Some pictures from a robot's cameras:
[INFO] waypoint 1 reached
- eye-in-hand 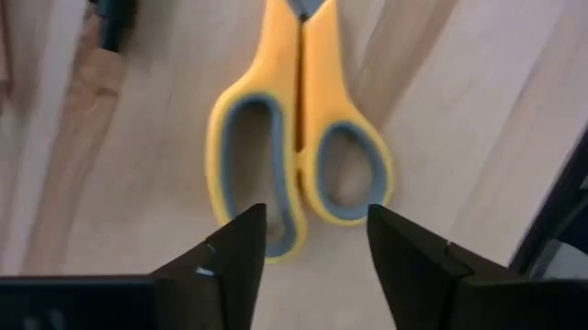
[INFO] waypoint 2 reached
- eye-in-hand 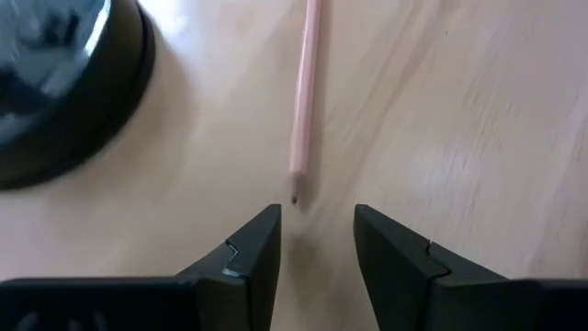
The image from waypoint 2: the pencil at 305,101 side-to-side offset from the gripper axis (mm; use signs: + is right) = -6
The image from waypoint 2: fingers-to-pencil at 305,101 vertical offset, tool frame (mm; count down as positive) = -39
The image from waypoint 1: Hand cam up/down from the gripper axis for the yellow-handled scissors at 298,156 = up
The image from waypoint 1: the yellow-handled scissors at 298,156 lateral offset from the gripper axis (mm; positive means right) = -9
